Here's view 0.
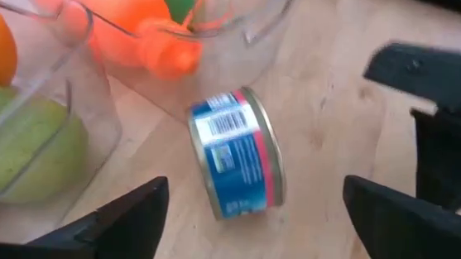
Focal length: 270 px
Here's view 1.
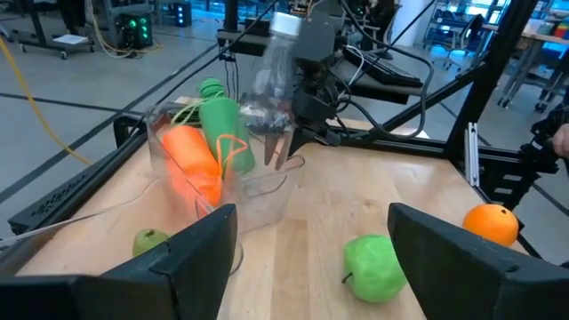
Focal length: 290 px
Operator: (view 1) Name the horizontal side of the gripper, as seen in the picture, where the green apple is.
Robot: right
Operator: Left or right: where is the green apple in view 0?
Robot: left
